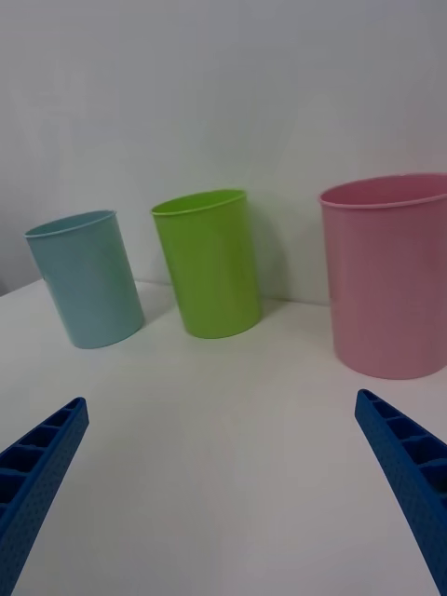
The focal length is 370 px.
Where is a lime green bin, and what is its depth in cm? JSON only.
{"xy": [209, 263], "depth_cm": 54.6}
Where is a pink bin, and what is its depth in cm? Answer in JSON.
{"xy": [386, 275], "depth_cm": 37.6}
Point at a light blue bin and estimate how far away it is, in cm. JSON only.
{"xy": [86, 277], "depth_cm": 60.3}
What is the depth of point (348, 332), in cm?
44.8
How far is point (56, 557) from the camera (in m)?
0.337
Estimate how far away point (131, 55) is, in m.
0.607
